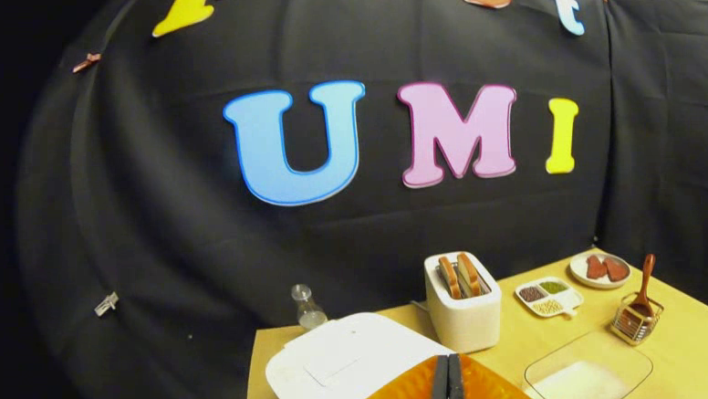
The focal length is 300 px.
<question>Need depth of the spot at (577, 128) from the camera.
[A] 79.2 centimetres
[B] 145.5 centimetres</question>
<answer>A</answer>
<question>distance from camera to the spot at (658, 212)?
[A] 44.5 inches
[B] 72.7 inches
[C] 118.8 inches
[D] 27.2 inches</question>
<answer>D</answer>
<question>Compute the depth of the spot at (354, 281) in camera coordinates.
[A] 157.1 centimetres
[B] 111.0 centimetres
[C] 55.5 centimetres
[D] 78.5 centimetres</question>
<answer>D</answer>
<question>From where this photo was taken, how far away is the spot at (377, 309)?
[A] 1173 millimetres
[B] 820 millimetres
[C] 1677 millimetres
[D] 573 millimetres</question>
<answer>B</answer>
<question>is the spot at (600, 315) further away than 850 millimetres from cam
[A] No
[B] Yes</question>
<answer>A</answer>
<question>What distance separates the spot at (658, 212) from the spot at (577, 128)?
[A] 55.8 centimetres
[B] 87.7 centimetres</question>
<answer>A</answer>
